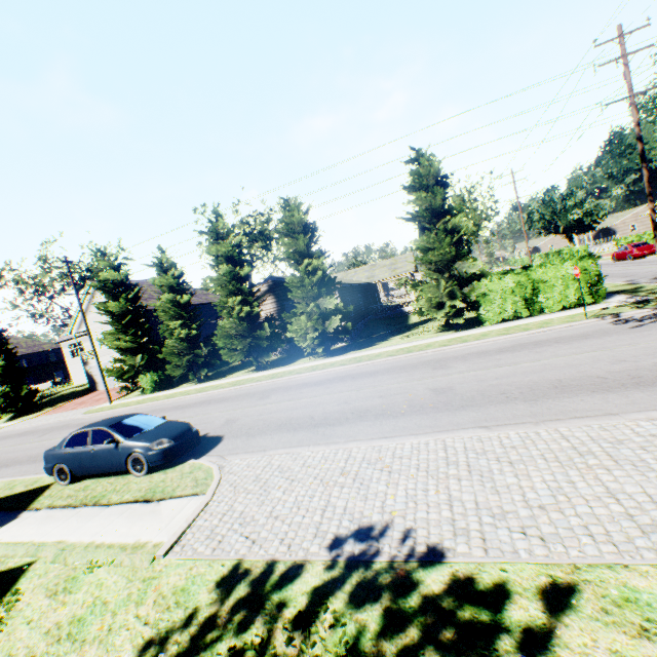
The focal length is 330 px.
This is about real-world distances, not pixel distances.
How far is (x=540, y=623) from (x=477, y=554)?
0.95m

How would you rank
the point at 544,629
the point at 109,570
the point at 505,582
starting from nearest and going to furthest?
the point at 544,629 < the point at 505,582 < the point at 109,570

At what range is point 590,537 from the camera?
3967mm

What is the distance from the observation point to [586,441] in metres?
5.77

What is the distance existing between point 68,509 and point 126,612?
17.5 ft

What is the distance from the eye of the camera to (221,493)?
7.28 metres

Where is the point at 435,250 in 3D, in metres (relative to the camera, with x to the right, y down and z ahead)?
(5.91, -4.27, 18.09)

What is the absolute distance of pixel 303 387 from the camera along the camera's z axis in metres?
15.4

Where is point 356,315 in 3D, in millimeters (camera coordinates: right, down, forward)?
(2546, -1157, 29625)

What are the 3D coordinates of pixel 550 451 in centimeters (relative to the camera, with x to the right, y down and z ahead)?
(388, 214, 574)

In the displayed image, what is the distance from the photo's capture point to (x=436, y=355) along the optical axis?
49.0 feet

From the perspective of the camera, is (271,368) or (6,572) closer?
(6,572)

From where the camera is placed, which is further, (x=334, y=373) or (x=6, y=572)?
(x=334, y=373)

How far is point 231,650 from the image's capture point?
3740 millimetres

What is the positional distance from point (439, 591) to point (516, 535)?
1.30 m

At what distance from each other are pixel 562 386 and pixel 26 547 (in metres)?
12.9

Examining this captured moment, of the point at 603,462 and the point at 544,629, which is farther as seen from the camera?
the point at 603,462

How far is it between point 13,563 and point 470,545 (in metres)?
8.89

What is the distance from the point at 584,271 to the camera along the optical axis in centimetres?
1653

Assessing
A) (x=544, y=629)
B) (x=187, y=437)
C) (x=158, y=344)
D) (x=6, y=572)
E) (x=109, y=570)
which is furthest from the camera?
(x=158, y=344)

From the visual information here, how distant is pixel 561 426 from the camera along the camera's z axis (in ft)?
21.3

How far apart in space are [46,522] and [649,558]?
1148cm

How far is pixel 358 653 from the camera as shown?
3.36 meters
